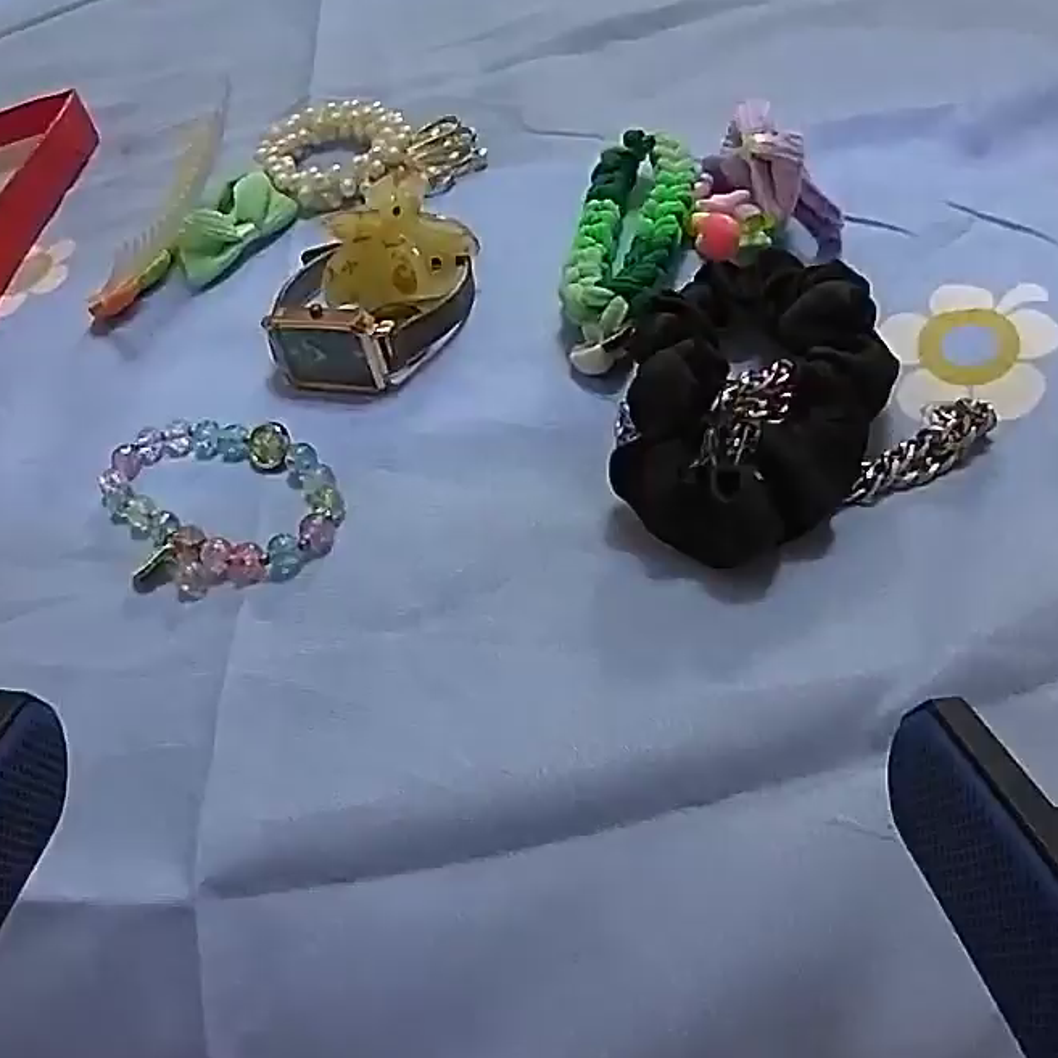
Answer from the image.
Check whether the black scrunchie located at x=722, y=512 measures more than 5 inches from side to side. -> no
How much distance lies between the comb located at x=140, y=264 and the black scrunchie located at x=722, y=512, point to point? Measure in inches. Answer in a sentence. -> Measured in 3D, the distance from the comb located at x=140, y=264 to the black scrunchie located at x=722, y=512 is 8.7 inches.
